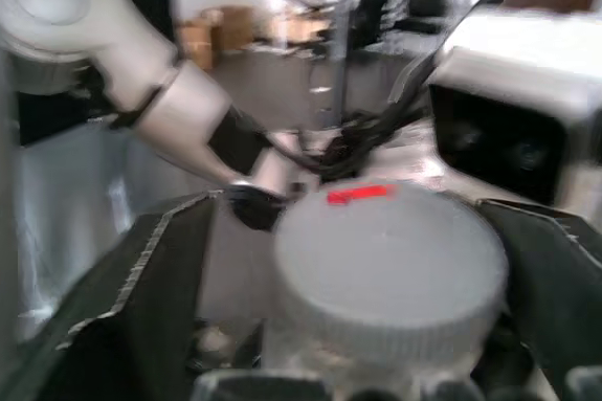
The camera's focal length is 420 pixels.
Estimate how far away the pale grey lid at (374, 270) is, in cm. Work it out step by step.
Physical span ≈ 4.8 cm
Edge pixels: (276, 269), (505, 273)
Span in the image = √((505 - 276)² + (273 - 269)²) = 229 px
Distance = focal length · physical span / span in the image = 420 · 4.8 / 229 = 8.8 cm
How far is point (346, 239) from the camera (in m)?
0.095
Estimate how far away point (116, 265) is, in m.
0.066
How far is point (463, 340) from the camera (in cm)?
7.6
